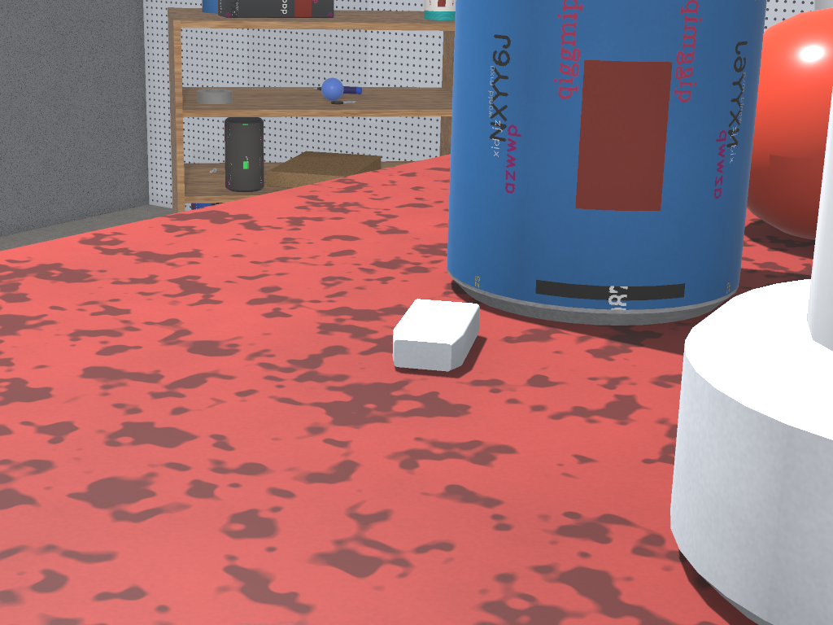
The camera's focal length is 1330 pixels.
Am I right that the surface at (769, 12) is closer to the camera than the plug near (435, 334), or not? (Y/N) N
Could you estimate how far the surface at (175, 345) is from the camera? 28.8cm
I'd like to know which is nearer the camera: the surface at (522, 31) or the surface at (811, 432). The surface at (811, 432)
depth from camera for the surface at (599, 27) 28.9cm
